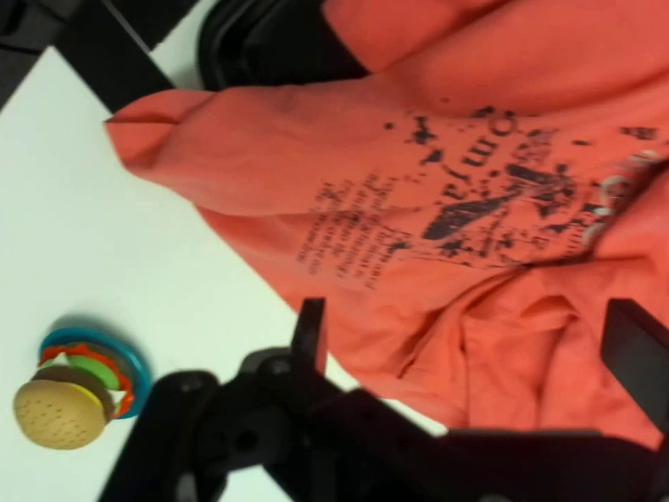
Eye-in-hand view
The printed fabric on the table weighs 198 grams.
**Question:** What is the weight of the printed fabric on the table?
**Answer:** 198 grams

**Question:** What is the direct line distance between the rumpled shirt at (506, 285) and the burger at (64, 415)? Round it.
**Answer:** around 32 cm

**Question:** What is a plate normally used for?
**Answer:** A plate is normally used for holding or serving food.

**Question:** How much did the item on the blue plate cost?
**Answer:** I can't tell its price from the photo.

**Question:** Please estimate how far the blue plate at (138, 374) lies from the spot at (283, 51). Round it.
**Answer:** around 28 cm

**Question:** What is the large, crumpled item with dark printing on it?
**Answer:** It is a piece of reddish-orange fabric that looks like a shirt.

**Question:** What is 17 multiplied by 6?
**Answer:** It's 102

